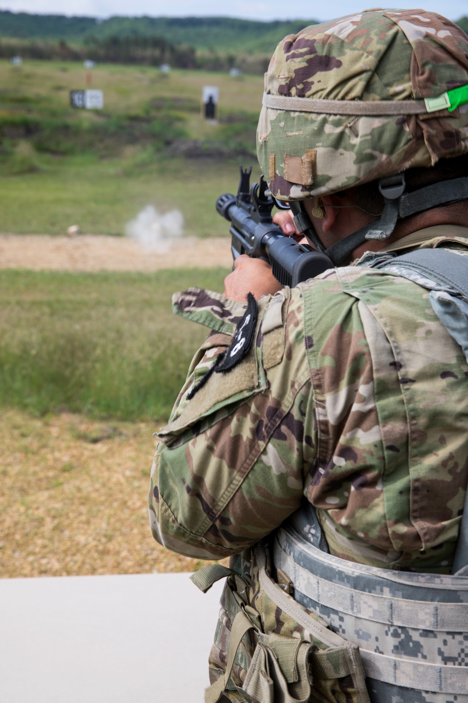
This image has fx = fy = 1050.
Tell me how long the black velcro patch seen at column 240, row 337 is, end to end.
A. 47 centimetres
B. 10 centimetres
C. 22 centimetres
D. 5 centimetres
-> B. 10 centimetres
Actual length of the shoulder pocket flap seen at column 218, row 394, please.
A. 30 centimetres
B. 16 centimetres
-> B. 16 centimetres
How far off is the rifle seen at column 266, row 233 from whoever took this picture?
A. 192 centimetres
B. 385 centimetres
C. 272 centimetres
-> A. 192 centimetres
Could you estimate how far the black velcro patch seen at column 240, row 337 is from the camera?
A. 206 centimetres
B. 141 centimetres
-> B. 141 centimetres
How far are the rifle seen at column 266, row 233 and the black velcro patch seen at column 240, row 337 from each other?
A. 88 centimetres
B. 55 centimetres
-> B. 55 centimetres
